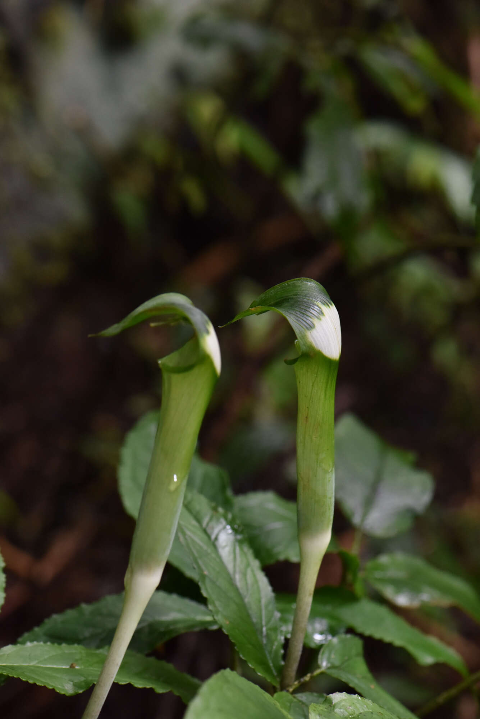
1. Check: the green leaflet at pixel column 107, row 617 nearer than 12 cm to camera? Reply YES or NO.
NO.
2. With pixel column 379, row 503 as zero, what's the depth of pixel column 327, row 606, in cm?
About -5.8 cm.
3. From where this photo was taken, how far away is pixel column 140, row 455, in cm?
About 30.5 cm.
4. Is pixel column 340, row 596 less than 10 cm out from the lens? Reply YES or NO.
NO.
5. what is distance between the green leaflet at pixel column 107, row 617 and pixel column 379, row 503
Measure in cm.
About 13.6 cm.
